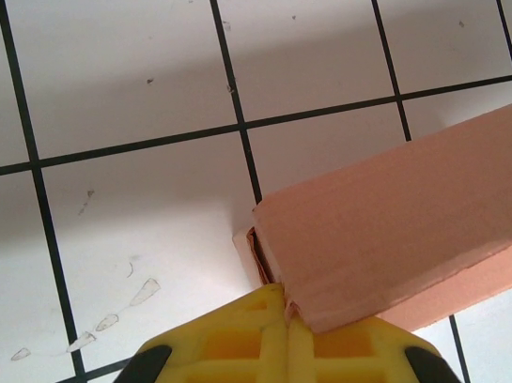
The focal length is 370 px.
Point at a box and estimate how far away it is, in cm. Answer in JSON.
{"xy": [417, 232], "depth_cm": 8.8}
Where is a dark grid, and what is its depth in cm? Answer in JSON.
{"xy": [35, 163], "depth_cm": 17.1}
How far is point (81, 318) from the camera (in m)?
0.170
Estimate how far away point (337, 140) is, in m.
0.214
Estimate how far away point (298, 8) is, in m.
0.215
